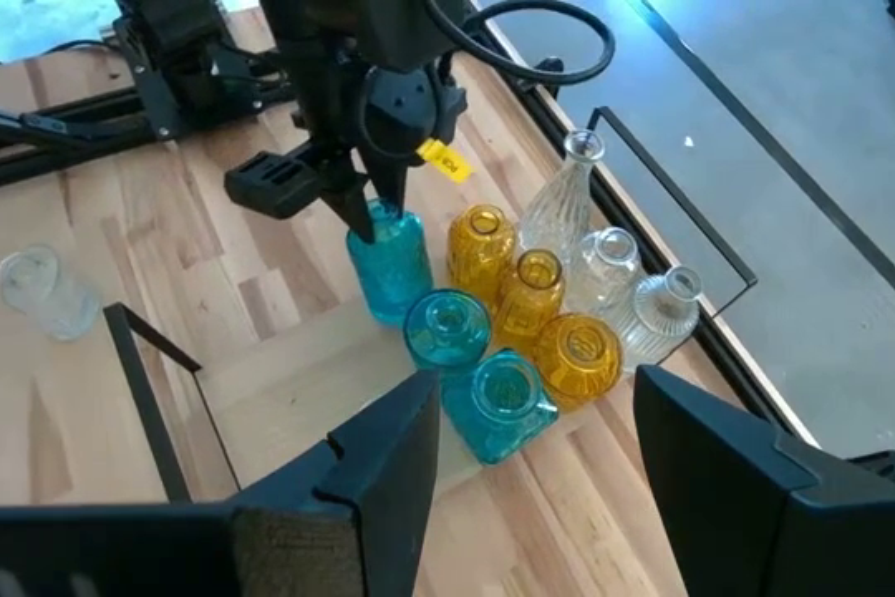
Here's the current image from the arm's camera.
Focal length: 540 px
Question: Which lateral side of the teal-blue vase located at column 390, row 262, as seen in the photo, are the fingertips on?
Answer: Right.

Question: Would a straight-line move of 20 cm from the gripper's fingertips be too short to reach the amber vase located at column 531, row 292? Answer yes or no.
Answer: Yes.

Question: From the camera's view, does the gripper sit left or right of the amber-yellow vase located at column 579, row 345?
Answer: Left.

